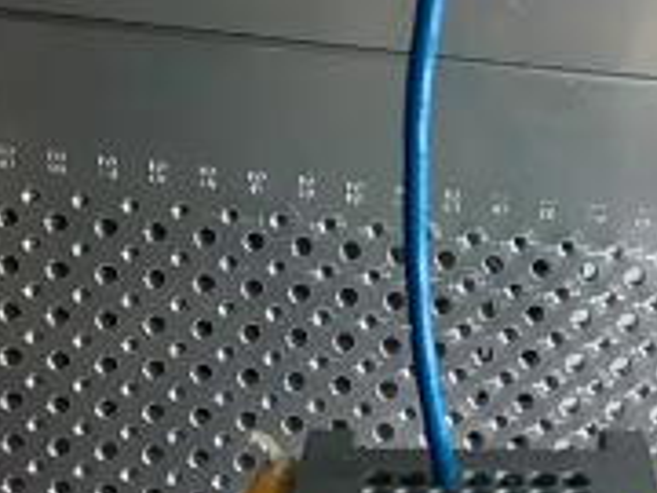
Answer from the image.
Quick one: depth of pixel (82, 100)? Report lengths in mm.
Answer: 459 millimeters
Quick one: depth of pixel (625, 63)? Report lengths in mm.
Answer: 431 millimeters
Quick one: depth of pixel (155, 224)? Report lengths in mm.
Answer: 469 millimeters
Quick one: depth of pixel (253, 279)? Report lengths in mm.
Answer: 468 millimeters
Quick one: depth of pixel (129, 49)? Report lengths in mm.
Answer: 452 millimeters
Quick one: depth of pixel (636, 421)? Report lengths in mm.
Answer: 463 millimeters
